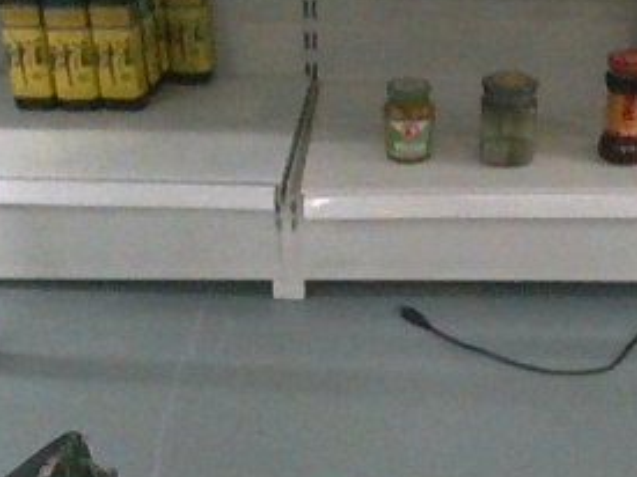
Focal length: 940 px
the spot at pixel column 290, row 193 depth value ... 45.7 inches
range delta the spot at pixel column 181, row 3 minus the spot at pixel column 249, row 362 ... 10.3 inches
distance camera to the spot at pixel column 295, row 285 ... 48.0 inches
